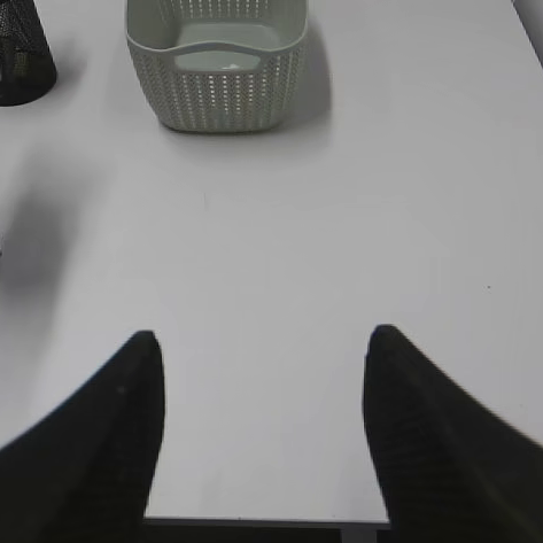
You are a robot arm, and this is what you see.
Question: Relative to the hand, does the basket located at (243, 75) fall on the left or right?
Answer: Left.

Question: From what the wrist cam shows, up or down to be dead-on the basket located at (243, 75)?
Answer: Up.

Question: What is the remaining forward travel for the fingers to reach the basket located at (243, 75)? Report lengths in centimetres.
Answer: 35.1 cm.

